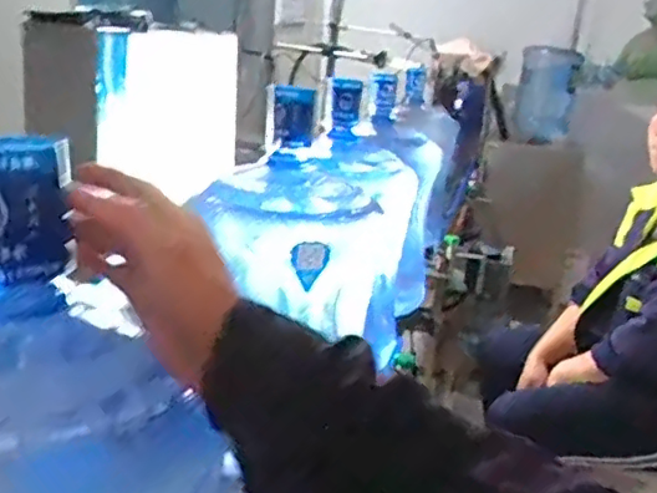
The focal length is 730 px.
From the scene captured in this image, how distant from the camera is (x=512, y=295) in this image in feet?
7.207

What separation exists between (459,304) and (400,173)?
90.4 centimetres

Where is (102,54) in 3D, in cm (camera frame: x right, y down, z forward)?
(-37.6, -32.0, 120.7)

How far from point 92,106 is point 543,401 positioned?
114.8 cm

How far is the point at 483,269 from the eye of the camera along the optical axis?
2086 mm

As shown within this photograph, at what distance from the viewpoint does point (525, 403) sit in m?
1.674

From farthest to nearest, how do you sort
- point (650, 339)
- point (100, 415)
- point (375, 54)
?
point (375, 54), point (650, 339), point (100, 415)

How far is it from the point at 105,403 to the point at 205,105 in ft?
4.795

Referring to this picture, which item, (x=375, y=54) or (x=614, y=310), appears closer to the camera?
(x=614, y=310)

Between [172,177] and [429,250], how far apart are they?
73.4cm

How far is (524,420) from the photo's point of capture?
1702mm

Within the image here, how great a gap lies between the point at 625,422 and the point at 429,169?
2.325 feet

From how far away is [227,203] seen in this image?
853mm

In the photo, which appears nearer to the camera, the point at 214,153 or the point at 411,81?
the point at 214,153

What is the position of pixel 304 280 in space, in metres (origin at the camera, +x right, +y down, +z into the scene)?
(-0.029, 0.041, 0.874)

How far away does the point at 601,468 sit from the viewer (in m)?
1.465

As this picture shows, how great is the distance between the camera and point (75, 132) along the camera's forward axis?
4.110 feet

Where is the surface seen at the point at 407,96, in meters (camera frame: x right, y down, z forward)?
(0.237, -0.451, 2.178)

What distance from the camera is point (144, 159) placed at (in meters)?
1.935

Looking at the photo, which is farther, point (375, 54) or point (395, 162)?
point (375, 54)

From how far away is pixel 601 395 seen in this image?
5.142ft

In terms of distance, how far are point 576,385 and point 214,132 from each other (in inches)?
43.59

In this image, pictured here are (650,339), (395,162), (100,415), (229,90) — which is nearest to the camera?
(100,415)
